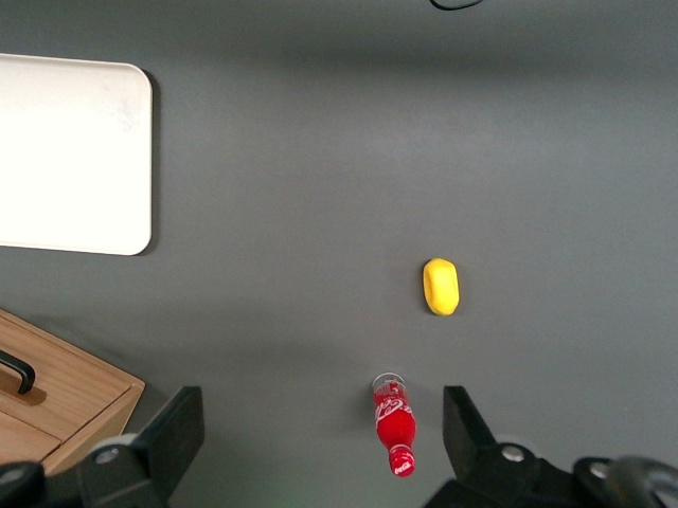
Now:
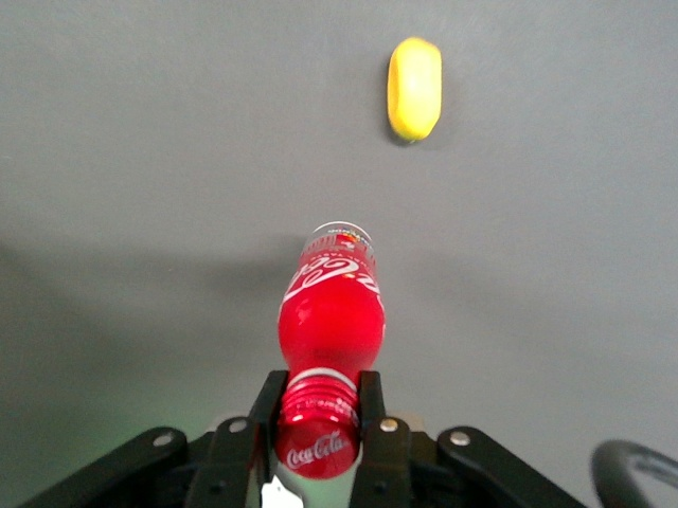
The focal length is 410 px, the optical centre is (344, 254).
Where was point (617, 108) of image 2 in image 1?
[571, 279]
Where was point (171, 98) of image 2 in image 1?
[287, 300]
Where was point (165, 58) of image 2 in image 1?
[283, 277]
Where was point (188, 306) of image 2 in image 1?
[298, 430]
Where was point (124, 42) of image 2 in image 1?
[258, 271]
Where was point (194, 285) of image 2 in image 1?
[303, 415]
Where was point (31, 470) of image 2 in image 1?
out of view
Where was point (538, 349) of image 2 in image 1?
[547, 439]
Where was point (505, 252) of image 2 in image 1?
[513, 375]
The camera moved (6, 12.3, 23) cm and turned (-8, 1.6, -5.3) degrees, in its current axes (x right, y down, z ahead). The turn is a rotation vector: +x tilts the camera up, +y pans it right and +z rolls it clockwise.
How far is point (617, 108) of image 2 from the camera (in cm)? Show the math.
In image 1: (571, 279)
Lens distortion: small
Corrected for the turn = (571, 279) rotated by (8, -1.6, 5.3) degrees = (555, 242)
Parallax in y = 242 − 108 = 134 px
Pixels from centre = 242 − 254 = -12 px
Depth = (focal length × move down − pixels from centre × move ahead) / parallax = (410 × 12.3 − (-12) × 23) / 134 = (5043 − (-276)) / 134 = 5319 / 134 = 39.7 cm
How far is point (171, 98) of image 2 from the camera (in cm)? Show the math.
In image 1: (287, 300)
Lens distortion: small
Corrected for the turn = (287, 300) rotated by (8, -1.6, 5.3) degrees = (274, 237)
Parallax in y = 237 − 98 = 139 px
Pixels from centre = 237 − 254 = -17 px
Depth = (focal length × move down − pixels from centre × move ahead) / parallax = (410 × 12.3 − (-17) × 23) / 139 = (5043 − (-391)) / 139 = 5434 / 139 = 39.1 cm
